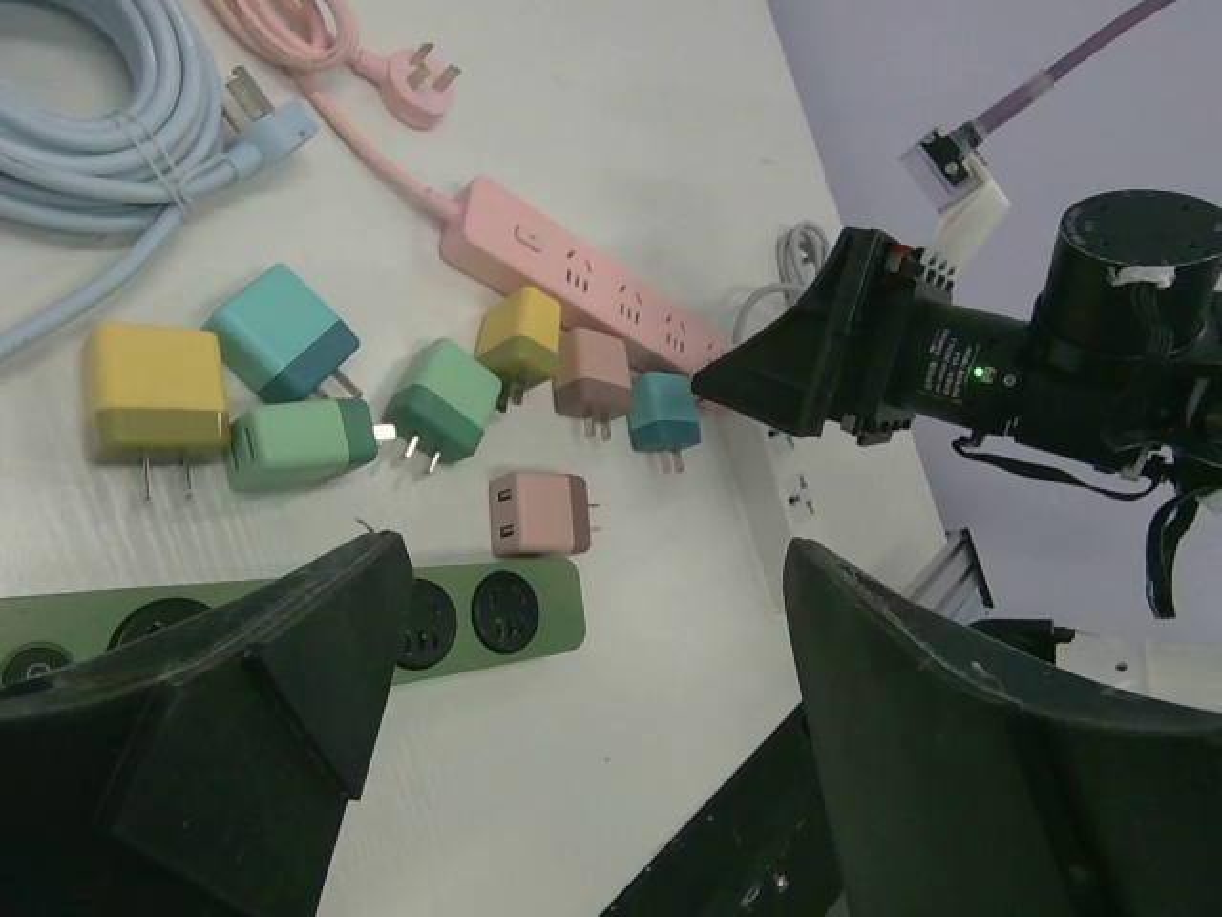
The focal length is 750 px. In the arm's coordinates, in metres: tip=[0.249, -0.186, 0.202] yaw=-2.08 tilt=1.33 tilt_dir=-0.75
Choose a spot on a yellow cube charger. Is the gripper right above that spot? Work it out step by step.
Yellow cube charger: pixel (155, 381)
Going straight down, the gripper lands at: (242, 627)
Error right in the image: about -0.051 m
Error up in the image: about 0.076 m
Image right, in the arm's axes = (cos(yaw), sin(yaw)) = (cos(-2.08), sin(-2.08)) = (-0.487, -0.873)
Image up, in the arm's axes = (-sin(yaw), cos(yaw)) = (0.873, -0.487)
Move = error right * image right + error up * image up = -0.051 * (-0.487, -0.873) + 0.076 * (0.873, -0.487) = (0.091, 0.008) m
Goal = tip + move = (0.249, -0.186) + (0.091, 0.008) = (0.340, -0.178) m
Length of the move = sqrt(0.091^2 + 0.008^2) = 0.091 m
Lined up (within 0.02 m)? 0.091 >= 0.02, so no
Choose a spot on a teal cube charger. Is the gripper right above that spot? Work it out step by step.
Teal cube charger: pixel (443, 402)
Going straight down, the gripper lands at: (242, 627)
Error right in the image: about 0.061 m
Error up in the image: about 0.104 m
Image right, in the arm's axes = (cos(yaw), sin(yaw)) = (cos(-2.08), sin(-2.08)) = (-0.487, -0.873)
Image up, in the arm's axes = (-sin(yaw), cos(yaw)) = (0.873, -0.487)
Move = error right * image right + error up * image up = 0.061 * (-0.487, -0.873) + 0.104 * (0.873, -0.487) = (0.061, -0.104) m
Goal = tip + move = (0.249, -0.186) + (0.061, -0.104) = (0.310, -0.290) m
Length of the move = sqrt(0.061^2 + (-0.104)^2) = 0.121 m
Lined up (within 0.02 m)? 0.121 >= 0.02, so no
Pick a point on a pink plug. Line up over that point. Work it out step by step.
Pink plug: pixel (417, 94)
Going straight down, the gripper lands at: (242, 627)
Error right in the image: about 0.033 m
Error up in the image: about 0.271 m
Image right, in the arm's axes = (cos(yaw), sin(yaw)) = (cos(-2.08), sin(-2.08)) = (-0.487, -0.873)
Image up, in the arm's axes = (-sin(yaw), cos(yaw)) = (0.873, -0.487)
Move = error right * image right + error up * image up = 0.033 * (-0.487, -0.873) + 0.271 * (0.873, -0.487) = (0.221, -0.161) m
Goal = tip + move = (0.249, -0.186) + (0.221, -0.161) = (0.470, -0.347) m
Length of the move = sqrt(0.221^2 + (-0.161)^2) = 0.273 m
Lined up to begin with (within 0.02 m)? 0.273 >= 0.02, so no
